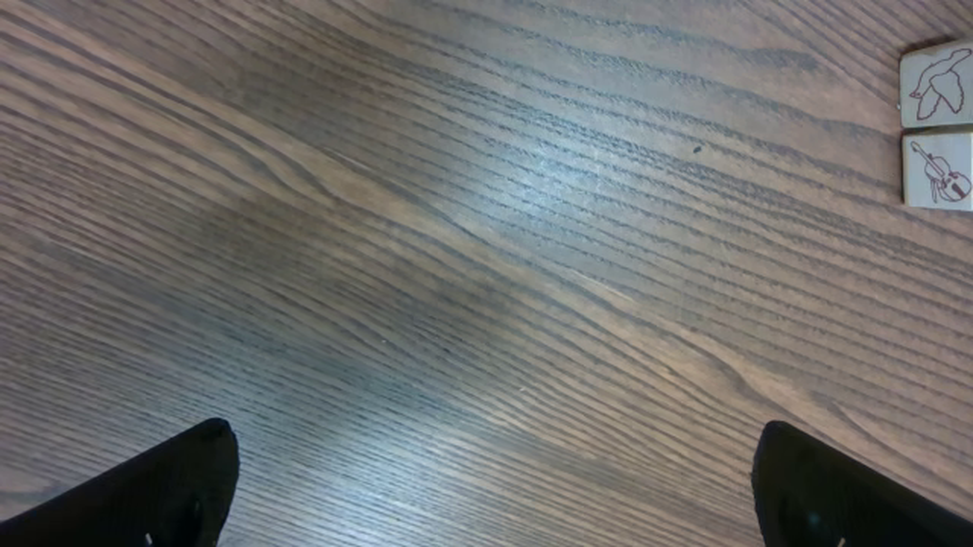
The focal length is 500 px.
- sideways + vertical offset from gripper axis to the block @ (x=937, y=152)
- 17.8 centimeters to the right; 3.1 centimeters up.
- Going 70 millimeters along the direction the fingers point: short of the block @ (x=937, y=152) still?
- Yes.
